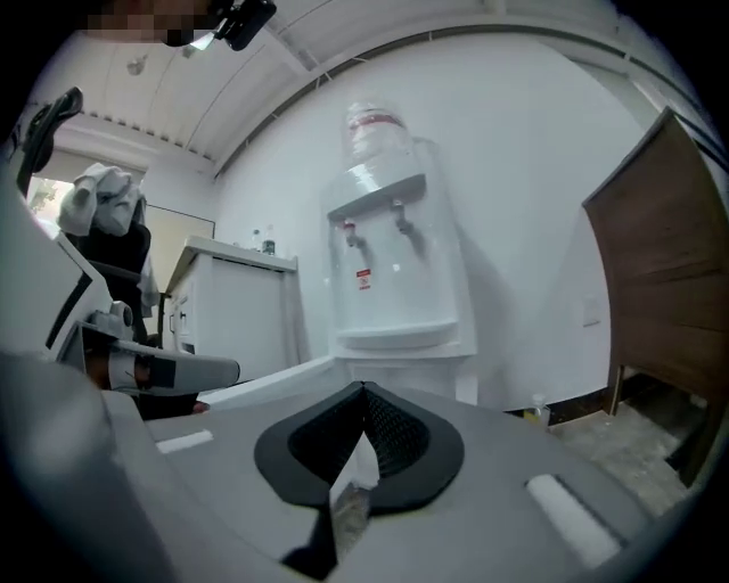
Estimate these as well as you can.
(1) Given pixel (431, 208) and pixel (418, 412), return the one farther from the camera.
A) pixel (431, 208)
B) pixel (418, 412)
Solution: A) pixel (431, 208)
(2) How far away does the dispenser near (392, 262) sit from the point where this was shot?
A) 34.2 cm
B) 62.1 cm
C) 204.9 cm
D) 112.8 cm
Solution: A) 34.2 cm
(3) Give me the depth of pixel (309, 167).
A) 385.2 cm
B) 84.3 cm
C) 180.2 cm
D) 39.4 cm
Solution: B) 84.3 cm
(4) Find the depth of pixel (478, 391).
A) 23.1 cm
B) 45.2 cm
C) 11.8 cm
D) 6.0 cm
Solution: B) 45.2 cm
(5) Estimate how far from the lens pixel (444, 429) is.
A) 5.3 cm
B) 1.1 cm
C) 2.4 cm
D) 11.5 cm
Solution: A) 5.3 cm
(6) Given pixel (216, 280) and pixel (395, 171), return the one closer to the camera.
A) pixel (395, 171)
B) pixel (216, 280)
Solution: A) pixel (395, 171)
